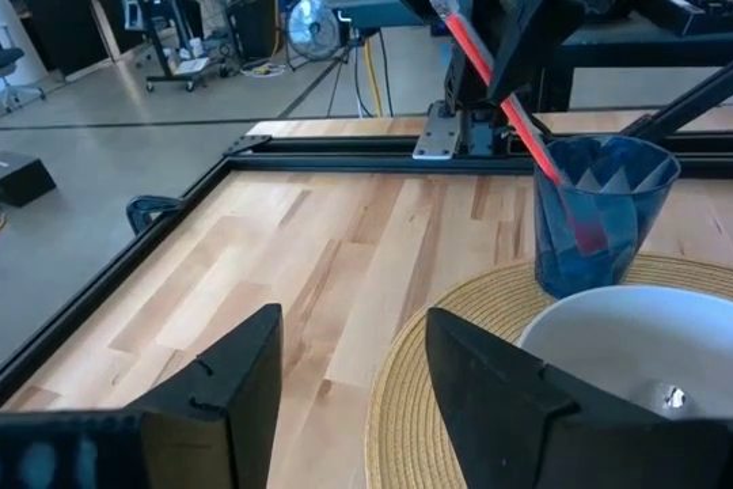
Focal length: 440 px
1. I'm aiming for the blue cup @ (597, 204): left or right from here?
right
